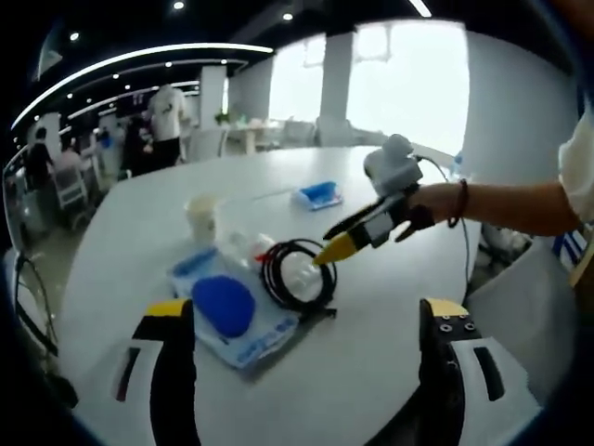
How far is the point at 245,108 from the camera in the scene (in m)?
4.828

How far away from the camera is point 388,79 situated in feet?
6.387

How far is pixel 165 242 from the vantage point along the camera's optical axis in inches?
13.47

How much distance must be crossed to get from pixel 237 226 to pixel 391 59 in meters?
2.819

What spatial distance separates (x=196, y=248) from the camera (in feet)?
1.116

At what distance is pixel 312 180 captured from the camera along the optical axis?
0.723 meters

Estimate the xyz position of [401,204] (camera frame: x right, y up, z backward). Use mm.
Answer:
(122, 17, -228)

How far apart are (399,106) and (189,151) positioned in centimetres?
237.7

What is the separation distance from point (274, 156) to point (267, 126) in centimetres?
247.6

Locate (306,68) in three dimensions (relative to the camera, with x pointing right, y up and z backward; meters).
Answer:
(0.040, 2.825, -2.938)

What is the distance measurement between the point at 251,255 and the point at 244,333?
12.3 centimetres

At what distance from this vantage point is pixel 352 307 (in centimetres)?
26.0

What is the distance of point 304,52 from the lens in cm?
282.1

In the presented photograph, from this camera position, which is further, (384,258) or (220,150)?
(220,150)

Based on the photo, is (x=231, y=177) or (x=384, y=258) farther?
(x=231, y=177)

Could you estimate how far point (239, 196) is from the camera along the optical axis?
0.555 metres

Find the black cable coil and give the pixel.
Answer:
(295, 277)

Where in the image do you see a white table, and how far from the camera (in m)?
(390, 307), 0.258 m

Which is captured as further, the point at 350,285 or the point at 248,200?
the point at 248,200
